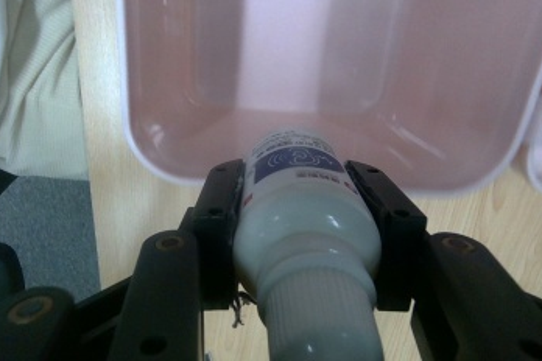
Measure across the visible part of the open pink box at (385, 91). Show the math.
True span ≈ 15.4 cm
Endpoints: (128, 91), (539, 91)
Span in the image = 539 - 128 = 411 px
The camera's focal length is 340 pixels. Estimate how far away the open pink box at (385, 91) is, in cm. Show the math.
Distance from the camera = focal length * true span / span in the image = 340 * 15.4 / 411 = 12.7 cm
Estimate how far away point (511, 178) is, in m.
0.287
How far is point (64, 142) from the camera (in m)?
0.288
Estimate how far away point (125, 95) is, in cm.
12.0
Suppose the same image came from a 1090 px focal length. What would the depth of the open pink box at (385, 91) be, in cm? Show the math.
Distance from the camera = focal length * true span / span in the image = 1090 * 15.4 / 411 = 40.8 cm
